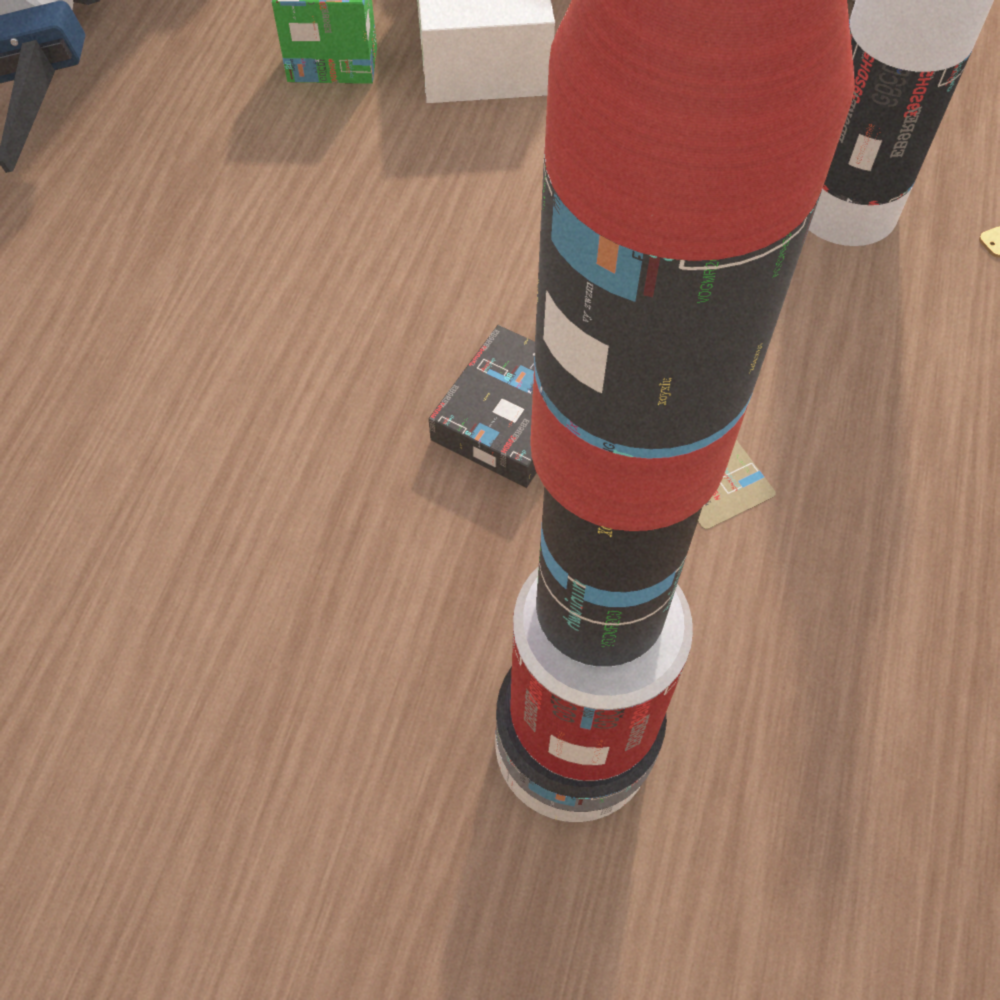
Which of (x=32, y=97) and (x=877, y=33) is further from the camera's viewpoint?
(x=32, y=97)

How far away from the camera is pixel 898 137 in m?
0.711

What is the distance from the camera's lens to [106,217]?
2.654 ft

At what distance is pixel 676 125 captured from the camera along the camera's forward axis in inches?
7.88

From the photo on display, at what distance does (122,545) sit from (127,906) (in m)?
0.212

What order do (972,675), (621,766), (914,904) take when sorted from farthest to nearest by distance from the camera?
(972,675)
(914,904)
(621,766)

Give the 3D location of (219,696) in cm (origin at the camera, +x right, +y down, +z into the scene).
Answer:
(-15.8, 11.1, 62.8)

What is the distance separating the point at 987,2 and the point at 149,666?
613 millimetres

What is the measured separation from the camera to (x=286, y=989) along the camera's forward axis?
0.552m

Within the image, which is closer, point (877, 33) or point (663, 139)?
point (663, 139)

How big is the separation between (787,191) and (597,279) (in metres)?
0.044

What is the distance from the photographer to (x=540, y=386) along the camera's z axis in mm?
297

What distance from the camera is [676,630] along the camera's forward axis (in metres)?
0.454

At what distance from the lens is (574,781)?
0.534m

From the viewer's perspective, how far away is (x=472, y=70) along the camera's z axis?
2.777 feet

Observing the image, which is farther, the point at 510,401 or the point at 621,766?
the point at 510,401

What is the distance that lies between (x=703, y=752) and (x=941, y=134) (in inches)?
21.03

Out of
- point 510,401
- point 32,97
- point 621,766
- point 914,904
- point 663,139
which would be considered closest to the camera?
point 663,139

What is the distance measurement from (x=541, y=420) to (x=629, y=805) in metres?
0.349

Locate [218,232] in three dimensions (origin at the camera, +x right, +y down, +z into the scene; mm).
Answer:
(-203, -193, 802)

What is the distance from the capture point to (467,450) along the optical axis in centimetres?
69.7

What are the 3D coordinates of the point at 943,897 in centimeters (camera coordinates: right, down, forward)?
(22.9, 20.5, 57.5)

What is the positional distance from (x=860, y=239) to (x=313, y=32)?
43.3 centimetres
